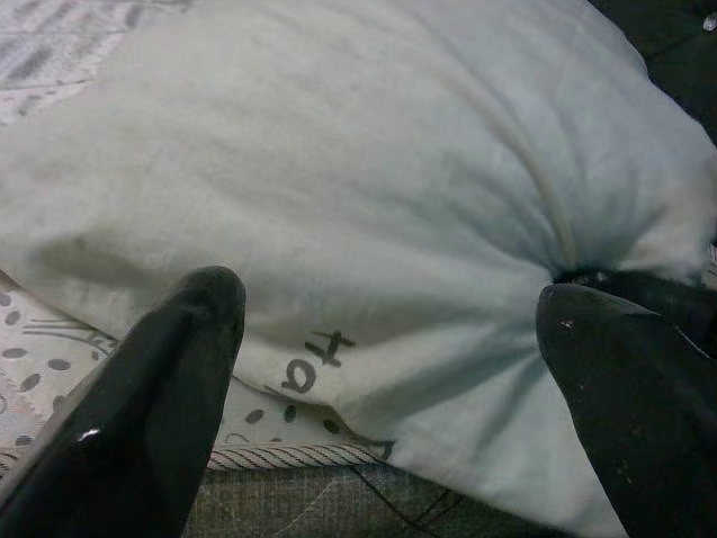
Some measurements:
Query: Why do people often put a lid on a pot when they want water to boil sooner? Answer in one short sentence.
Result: The lid keeps heat and steam in, so the water warms up faster.
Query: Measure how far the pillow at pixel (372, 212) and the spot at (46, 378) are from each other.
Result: 160 millimetres
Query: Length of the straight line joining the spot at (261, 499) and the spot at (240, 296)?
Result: 137 millimetres
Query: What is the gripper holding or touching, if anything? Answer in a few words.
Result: A pale pillow
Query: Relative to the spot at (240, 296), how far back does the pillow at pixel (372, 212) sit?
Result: 57 millimetres
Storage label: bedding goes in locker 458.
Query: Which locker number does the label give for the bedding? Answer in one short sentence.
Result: The label says locker 458.
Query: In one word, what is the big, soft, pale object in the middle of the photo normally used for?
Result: Sleeping
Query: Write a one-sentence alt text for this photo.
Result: Black gripper fingers at a creased, pale pillow with handwriting on it, lying on a patterned quilted surface.
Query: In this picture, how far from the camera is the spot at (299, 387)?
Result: 191 millimetres
